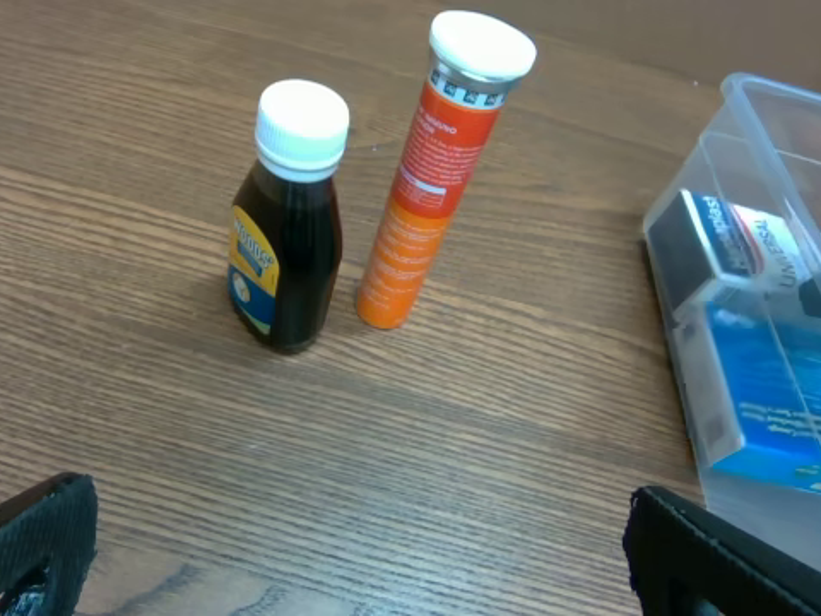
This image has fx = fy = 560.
What planar move lines the claw up with the orange tube at [435, 171], no forward motion? [millimetres] 28 right and 29 up
Which side would I find the dark bottle at [284, 240] on relative to my fingers, left or right? left
how far is the orange tube at [435, 171] in front of gripper along the direction its pointing
[millimetres] Leave out the unit. 130
Depth reading at the dark bottle at [284, 240]? [millimetres] Leave out the unit. 201
